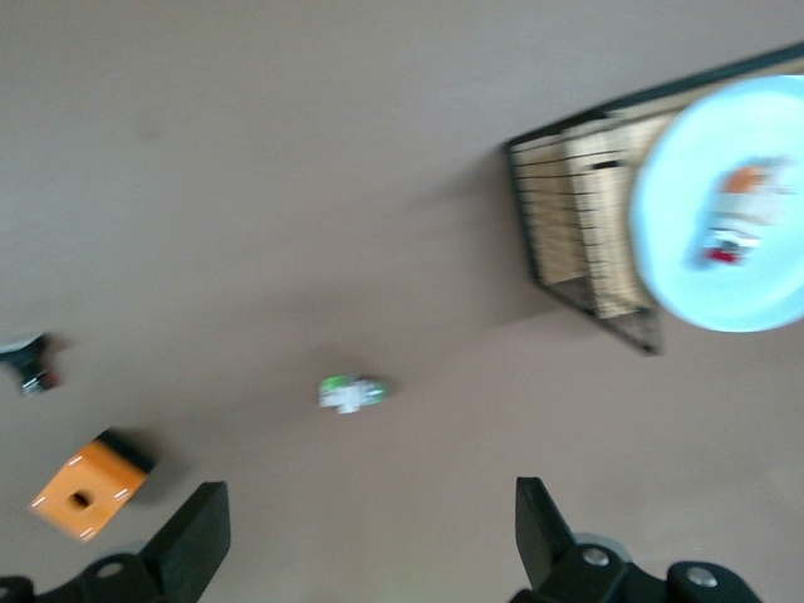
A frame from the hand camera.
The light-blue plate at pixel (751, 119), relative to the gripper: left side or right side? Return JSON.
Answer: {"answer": "right"}
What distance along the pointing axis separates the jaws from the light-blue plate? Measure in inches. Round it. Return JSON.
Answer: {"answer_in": 7}
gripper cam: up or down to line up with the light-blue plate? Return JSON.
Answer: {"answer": "up"}
